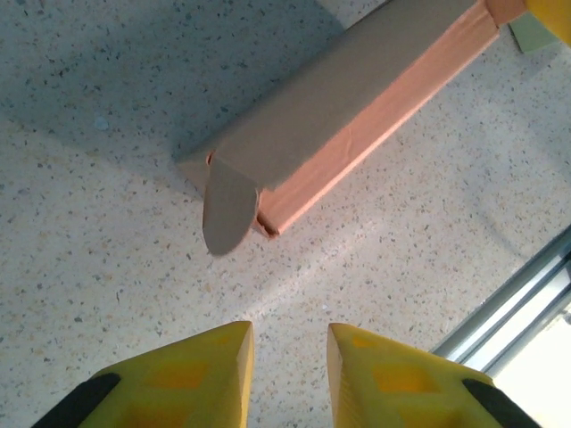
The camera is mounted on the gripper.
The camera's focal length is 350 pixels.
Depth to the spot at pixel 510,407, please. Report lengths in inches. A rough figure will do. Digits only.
2

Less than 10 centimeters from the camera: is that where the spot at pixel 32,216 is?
no

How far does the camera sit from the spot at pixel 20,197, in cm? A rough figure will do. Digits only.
19

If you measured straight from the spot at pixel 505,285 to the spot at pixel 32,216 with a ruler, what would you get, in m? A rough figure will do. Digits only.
0.38

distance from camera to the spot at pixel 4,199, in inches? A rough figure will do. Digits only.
7

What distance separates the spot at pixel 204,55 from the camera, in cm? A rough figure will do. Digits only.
22

